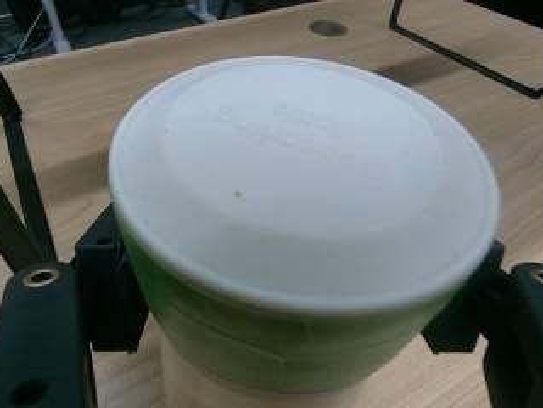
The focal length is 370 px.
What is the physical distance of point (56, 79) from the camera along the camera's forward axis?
0.961ft

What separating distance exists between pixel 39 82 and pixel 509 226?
37.5 cm

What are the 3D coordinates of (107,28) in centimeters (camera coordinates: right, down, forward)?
(-73.9, -79.4, 159.7)

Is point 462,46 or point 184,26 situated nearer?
point 462,46

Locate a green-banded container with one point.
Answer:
[287, 339]

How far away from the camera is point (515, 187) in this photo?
295 mm

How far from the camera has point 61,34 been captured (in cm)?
138.2

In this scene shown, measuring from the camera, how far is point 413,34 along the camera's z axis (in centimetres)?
46.2

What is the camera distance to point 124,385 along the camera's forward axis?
16.6cm

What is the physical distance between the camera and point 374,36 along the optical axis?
460 millimetres

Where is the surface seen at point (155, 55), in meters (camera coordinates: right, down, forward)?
(-0.110, -0.140, 0.337)

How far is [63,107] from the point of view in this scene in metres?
0.271

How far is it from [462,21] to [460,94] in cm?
20.7

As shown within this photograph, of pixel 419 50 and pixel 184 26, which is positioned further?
pixel 184 26

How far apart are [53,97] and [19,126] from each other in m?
0.040

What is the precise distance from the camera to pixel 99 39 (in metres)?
1.508

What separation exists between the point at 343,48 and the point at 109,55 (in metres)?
0.256

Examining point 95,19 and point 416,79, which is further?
point 95,19
